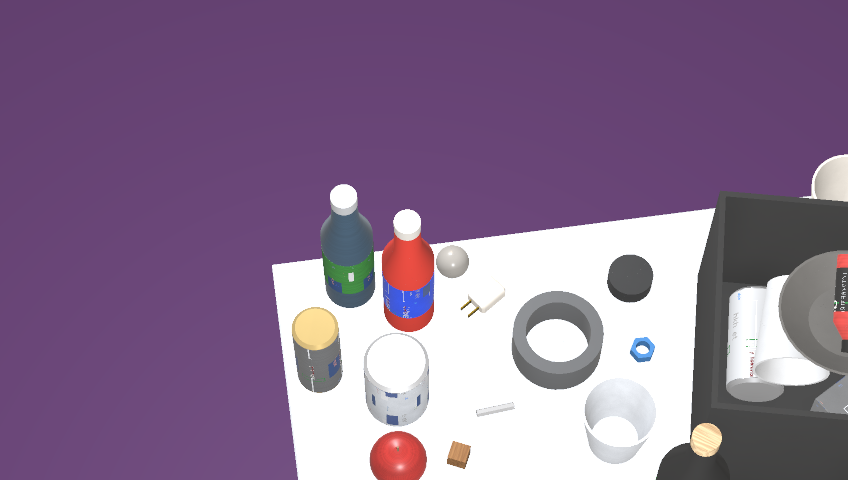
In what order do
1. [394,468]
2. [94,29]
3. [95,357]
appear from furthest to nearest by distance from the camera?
[94,29]
[95,357]
[394,468]

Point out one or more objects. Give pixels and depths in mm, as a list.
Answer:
- bottle (408,275): 2391 mm

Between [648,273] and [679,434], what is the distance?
199mm

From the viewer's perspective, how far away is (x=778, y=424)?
2.266m

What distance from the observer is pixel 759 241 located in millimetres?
2444

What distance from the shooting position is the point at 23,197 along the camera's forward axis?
357.5cm

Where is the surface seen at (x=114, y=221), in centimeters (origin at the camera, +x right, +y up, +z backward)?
(-51.8, 3.1, -355.4)

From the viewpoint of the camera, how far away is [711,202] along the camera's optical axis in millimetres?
3568

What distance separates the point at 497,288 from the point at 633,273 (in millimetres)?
163

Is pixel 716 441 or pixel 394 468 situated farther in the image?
pixel 394 468

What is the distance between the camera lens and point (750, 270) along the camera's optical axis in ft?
8.247

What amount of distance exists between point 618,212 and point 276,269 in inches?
44.21

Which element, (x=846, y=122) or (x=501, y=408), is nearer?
(x=501, y=408)

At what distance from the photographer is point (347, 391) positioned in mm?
2489

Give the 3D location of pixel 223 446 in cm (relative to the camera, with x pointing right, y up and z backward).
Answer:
(-31.8, -32.8, -337.6)

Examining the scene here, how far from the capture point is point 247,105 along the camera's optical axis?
3653 mm

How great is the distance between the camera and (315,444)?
96.84 inches

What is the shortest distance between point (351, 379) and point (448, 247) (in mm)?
196
